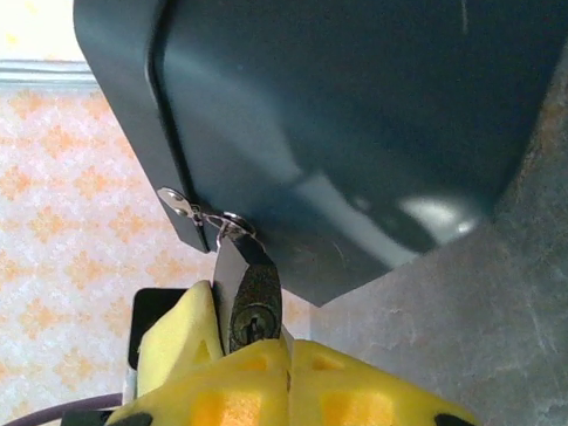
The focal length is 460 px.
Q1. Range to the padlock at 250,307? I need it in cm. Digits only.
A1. 12

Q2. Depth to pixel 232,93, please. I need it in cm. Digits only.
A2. 8

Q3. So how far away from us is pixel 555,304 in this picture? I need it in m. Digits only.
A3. 0.14

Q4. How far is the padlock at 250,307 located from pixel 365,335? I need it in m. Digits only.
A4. 0.27

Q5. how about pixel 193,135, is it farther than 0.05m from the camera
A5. Yes

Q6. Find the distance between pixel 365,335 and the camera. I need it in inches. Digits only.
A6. 14

